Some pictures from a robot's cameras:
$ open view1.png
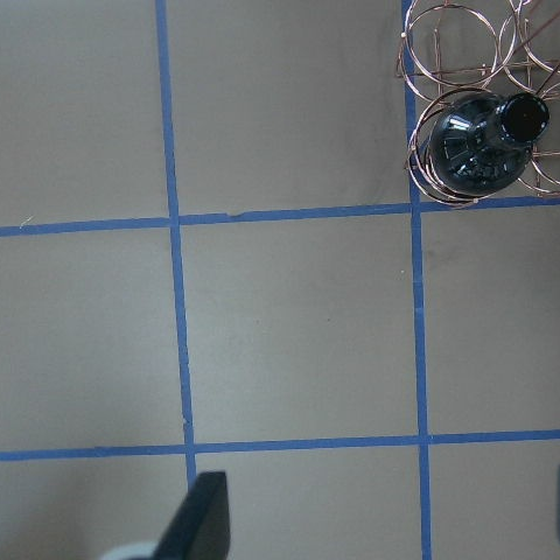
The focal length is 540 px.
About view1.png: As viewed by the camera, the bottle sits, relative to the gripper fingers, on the right.
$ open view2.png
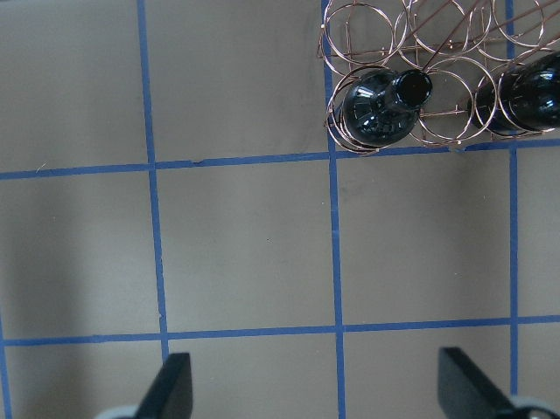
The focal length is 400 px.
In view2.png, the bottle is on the right.
